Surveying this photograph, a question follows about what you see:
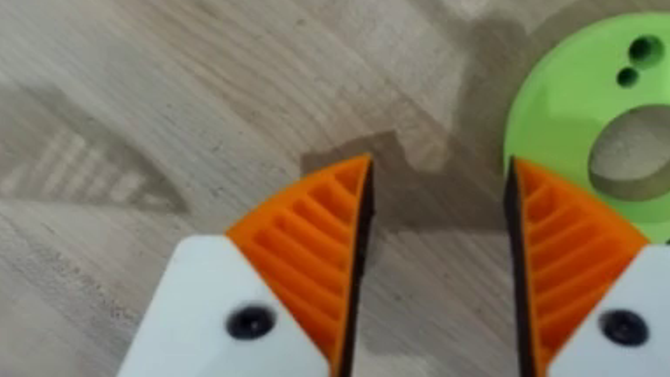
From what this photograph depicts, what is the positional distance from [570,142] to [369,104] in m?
0.07

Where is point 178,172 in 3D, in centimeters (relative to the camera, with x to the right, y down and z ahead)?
(-5.6, -0.6, 24.2)

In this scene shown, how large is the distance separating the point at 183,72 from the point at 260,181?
0.05 metres

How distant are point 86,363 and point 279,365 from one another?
179 millimetres

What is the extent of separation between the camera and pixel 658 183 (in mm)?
202

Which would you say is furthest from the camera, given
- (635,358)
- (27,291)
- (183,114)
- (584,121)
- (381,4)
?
(27,291)

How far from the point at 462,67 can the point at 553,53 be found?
0.102 ft

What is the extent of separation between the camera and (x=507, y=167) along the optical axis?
7.96 inches

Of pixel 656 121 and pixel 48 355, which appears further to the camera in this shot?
pixel 48 355

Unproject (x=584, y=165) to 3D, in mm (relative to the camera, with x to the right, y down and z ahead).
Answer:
(79, -7, 195)

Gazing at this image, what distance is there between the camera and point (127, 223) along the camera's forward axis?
0.25 meters

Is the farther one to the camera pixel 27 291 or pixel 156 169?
pixel 27 291

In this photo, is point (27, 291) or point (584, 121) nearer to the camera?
point (584, 121)

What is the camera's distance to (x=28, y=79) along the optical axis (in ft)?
0.80

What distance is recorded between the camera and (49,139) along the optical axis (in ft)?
0.82

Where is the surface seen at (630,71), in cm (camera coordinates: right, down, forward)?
(8.7, -3.5, 17.9)

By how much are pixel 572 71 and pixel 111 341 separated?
206mm

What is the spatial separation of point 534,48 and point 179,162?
13.1cm

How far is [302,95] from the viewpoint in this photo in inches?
8.76

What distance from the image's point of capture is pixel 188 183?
0.24 meters

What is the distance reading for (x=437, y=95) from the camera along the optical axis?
21.2 centimetres

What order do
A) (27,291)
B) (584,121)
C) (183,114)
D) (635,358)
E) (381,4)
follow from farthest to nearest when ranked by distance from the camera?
(27,291) > (183,114) > (381,4) > (584,121) > (635,358)

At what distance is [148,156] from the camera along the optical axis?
24.3cm
